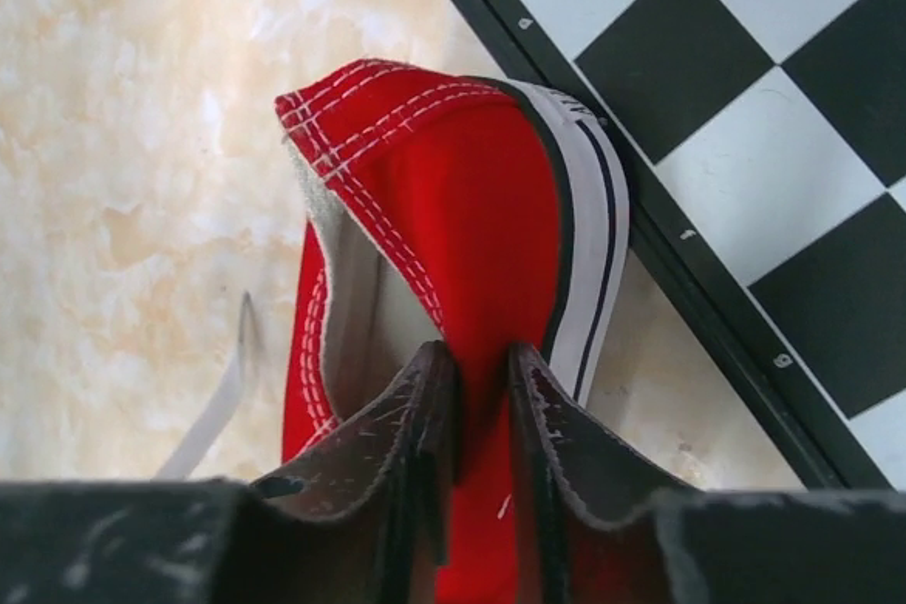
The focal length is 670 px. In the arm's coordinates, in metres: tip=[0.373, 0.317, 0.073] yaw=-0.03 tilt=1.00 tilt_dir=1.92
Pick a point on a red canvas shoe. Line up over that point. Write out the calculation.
Red canvas shoe: at (461, 175)
Where the gripper would land: (549, 340)
Gap right in the picture ≈ 0.007 m, after correcting for the viewing angle (in raw pixels, the point is left of the landing spot)
Gap up in the picture ≈ 0.036 m
Picture right, in the arm's axes = (cos(yaw), sin(yaw)) = (cos(-0.03), sin(-0.03)) = (1.000, -0.030)
Picture up, in the arm's axes = (-sin(yaw), cos(yaw)) = (0.030, 1.000)
Move = gap right * picture right + gap up * picture up = 0.007 * (1.000, -0.030) + 0.036 * (0.030, 1.000) = (0.008, 0.036) m
Goal = tip + move = (0.373, 0.317) + (0.008, 0.036) = (0.381, 0.353) m
Distance to move = sqrt(0.008^2 + 0.036^2) = 0.037 m
Lined up already (within 0.02 m)? 0.037 >= 0.02, so no
